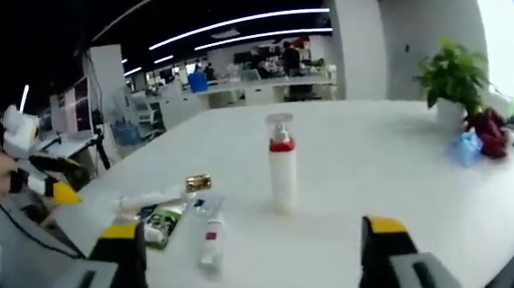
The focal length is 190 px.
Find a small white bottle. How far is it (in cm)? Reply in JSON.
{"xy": [281, 144], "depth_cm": 27.0}
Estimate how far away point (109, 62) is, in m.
3.459
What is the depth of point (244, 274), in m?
0.202
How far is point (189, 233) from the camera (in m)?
0.284
